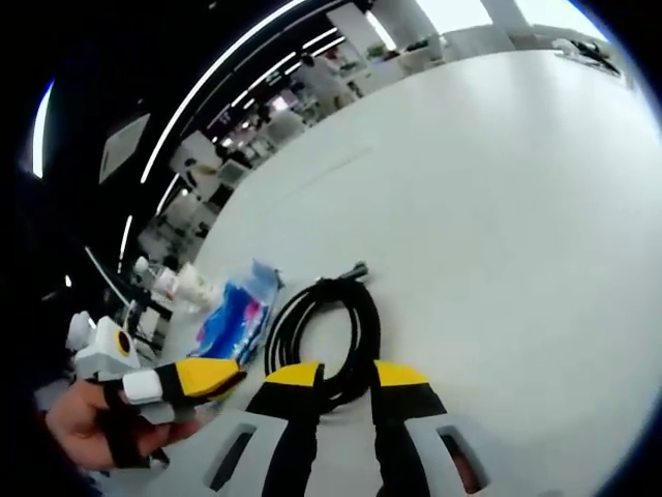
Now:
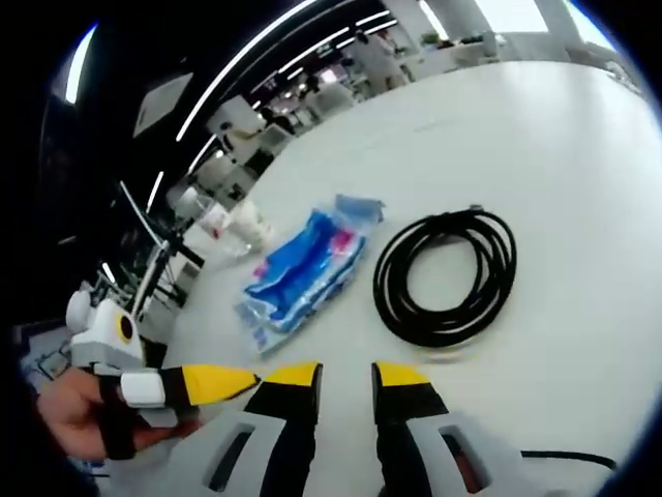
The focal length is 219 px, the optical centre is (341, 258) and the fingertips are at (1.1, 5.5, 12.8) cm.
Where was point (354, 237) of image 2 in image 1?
[259, 307]
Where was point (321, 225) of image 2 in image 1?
[233, 296]
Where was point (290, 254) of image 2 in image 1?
[218, 321]
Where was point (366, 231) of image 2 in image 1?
[269, 299]
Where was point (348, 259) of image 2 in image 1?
[256, 327]
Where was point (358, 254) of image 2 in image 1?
[263, 322]
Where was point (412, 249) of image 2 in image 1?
[300, 318]
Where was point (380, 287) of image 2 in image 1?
[271, 362]
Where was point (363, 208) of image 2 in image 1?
[267, 276]
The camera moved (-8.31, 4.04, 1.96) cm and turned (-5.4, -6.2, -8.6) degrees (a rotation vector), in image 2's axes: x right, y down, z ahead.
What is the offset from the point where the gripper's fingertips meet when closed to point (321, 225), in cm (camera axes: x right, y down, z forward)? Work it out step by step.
In image 1: (233, 296)
Lens distortion: too large to triangulate
Estimated depth: about 23.2 cm
Right of the camera = (x - centre x) * depth / focal length = (321 - 341) * 23.2 / 219 = -2.1 cm
Down from the camera = (y - centre y) * depth / focal length = (225 - 258) * 23.2 / 219 = -3.5 cm
From the fingertips = (right, down, depth) - fingertips = (-2.1, -3.5, 23.2) - (1.1, 5.5, 12.8) = (-3.2, -9.0, 10.4) cm
Between the fingers? no
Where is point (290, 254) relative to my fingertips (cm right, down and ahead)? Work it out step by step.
In image 1: (218, 321)
Lens distortion: too large to triangulate
Estimated depth: about 25.6 cm
Right of the camera = (x - centre x) * depth / focal length = (290 - 341) * 25.6 / 219 = -6.0 cm
Down from the camera = (y - centre y) * depth / focal length = (254 - 258) * 25.6 / 219 = -0.5 cm
From the fingertips = (right, down, depth) - fingertips = (-6.0, -0.5, 25.6) - (1.1, 5.5, 12.8) = (-7.1, -6.0, 12.8) cm
Between the fingers? no
